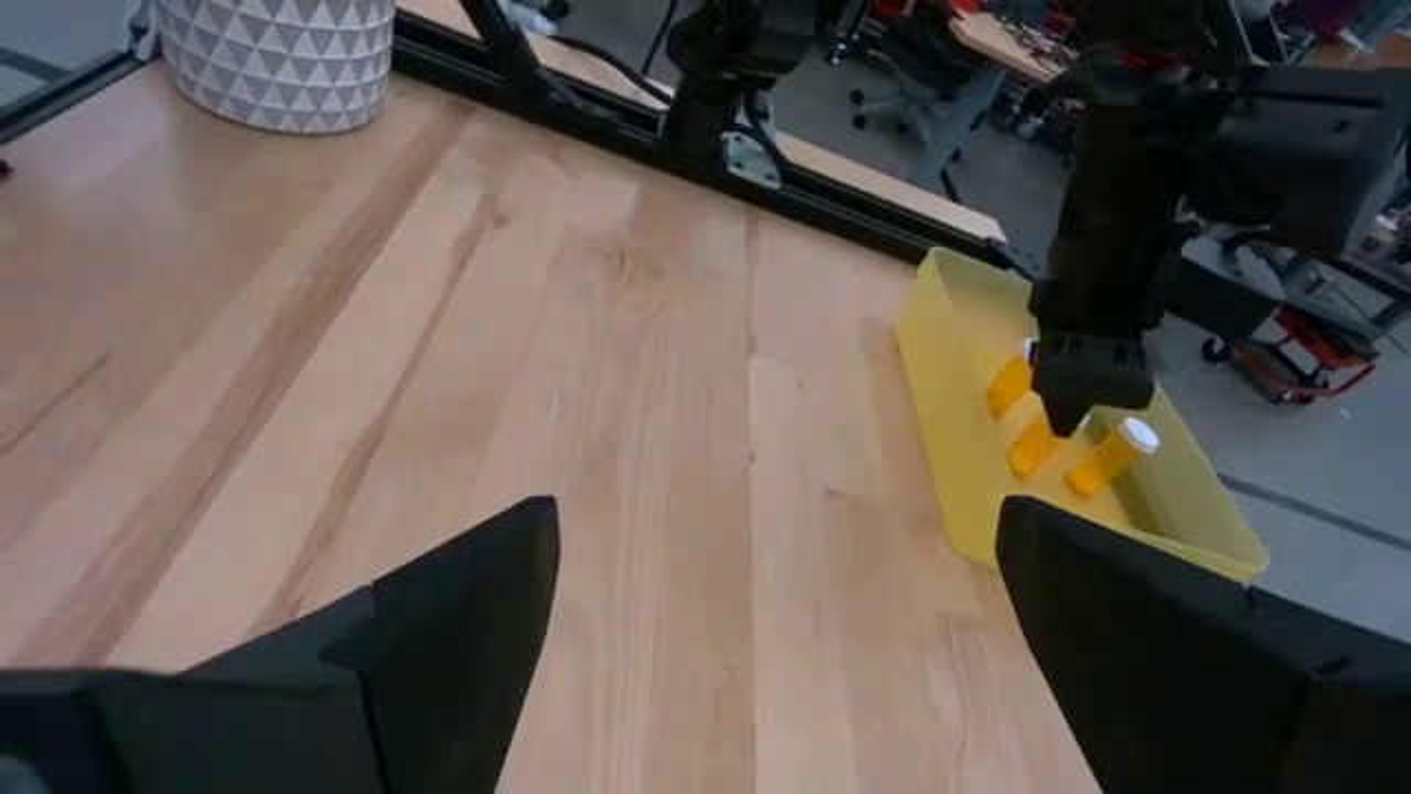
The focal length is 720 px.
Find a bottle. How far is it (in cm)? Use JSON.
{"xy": [1129, 442], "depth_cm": 47.4}
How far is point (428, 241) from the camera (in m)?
0.435
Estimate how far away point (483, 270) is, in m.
0.437
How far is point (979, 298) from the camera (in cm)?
56.9
